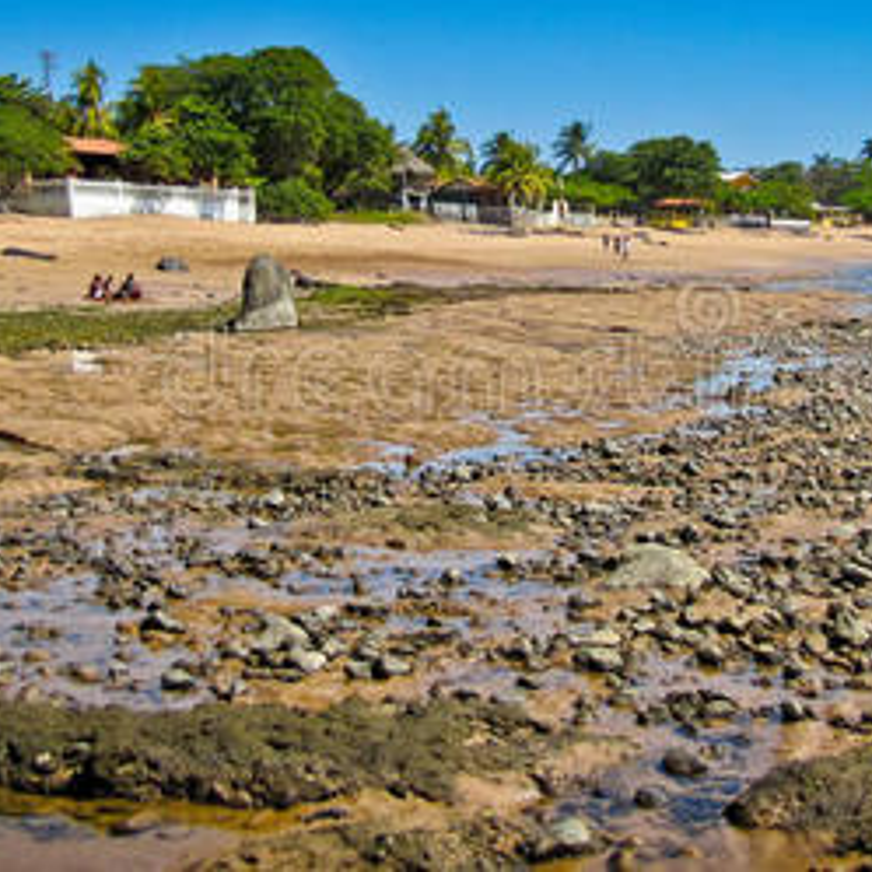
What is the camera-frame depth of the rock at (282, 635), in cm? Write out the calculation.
Edges: (252, 639), (311, 640)
Physical size across the view ≈ 31.1 cm
Size in pixels = √((311 − 252)² + (640 − 639)²) = 59 px
Focal length ≈ 1070 px
Distance = focal length × physical size ÷ size in pixels = 1070 × 31.1 ÷ 59 = 564.0 cm
